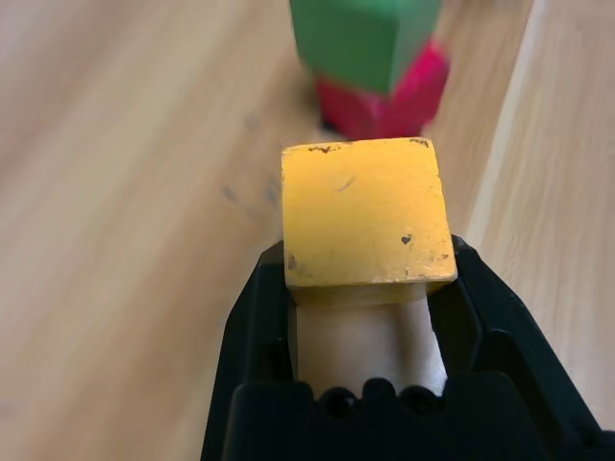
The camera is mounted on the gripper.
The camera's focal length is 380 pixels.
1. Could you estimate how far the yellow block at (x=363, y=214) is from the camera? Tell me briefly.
Maybe 9.7cm.
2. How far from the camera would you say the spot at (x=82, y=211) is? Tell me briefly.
The camera is 16.7cm from the spot at (x=82, y=211).
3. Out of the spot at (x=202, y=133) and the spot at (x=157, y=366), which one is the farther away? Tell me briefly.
The spot at (x=202, y=133) is more distant.
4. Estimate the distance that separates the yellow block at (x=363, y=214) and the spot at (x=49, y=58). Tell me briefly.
Around 20.7cm.
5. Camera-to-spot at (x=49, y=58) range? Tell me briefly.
Depth: 20.3cm.
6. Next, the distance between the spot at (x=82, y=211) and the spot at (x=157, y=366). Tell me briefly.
I get 7.8cm.
